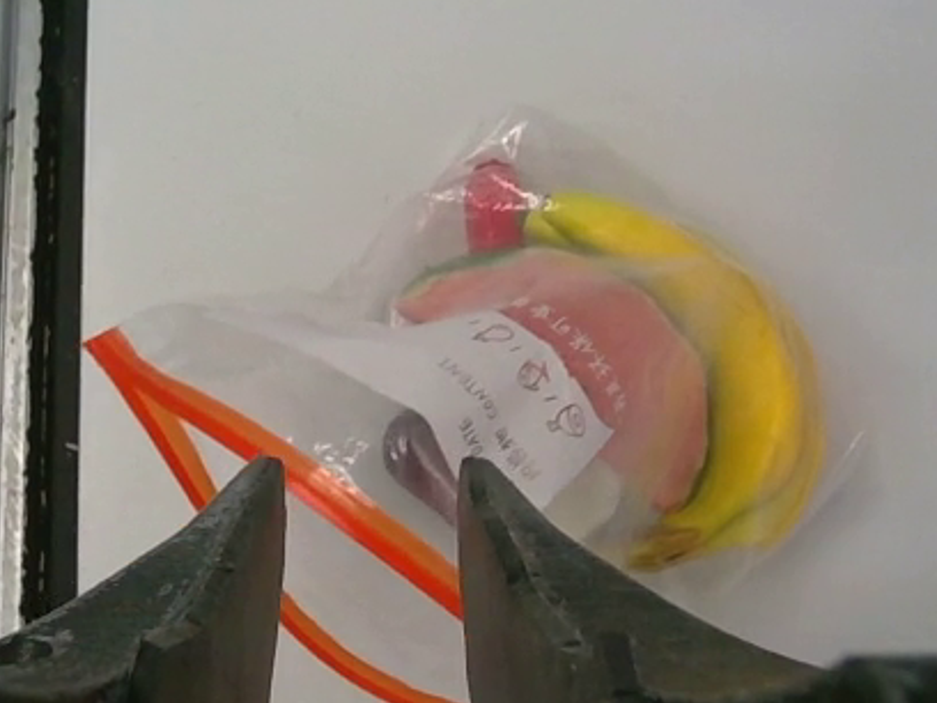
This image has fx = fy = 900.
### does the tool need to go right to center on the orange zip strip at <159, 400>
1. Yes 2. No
2

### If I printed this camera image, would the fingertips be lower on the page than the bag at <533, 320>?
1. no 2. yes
2

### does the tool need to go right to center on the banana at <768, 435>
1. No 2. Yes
2

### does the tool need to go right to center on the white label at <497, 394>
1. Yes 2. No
1

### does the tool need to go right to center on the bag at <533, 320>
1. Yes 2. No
1

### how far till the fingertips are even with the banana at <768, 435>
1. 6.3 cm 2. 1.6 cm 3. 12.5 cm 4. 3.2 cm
3

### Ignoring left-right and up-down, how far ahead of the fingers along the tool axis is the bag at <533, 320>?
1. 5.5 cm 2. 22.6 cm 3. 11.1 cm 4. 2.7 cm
3

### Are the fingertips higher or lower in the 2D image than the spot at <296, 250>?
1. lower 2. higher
1

